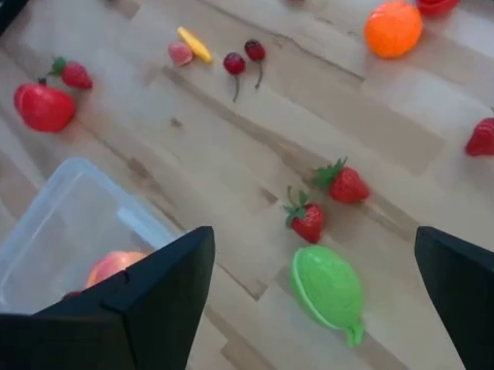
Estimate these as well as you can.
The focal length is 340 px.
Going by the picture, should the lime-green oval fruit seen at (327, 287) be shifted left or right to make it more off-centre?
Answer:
Right
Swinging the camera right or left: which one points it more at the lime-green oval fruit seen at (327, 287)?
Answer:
Right
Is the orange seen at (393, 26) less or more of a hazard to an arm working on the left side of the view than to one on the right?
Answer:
Less
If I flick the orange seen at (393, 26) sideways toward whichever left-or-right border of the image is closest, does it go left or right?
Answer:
Right
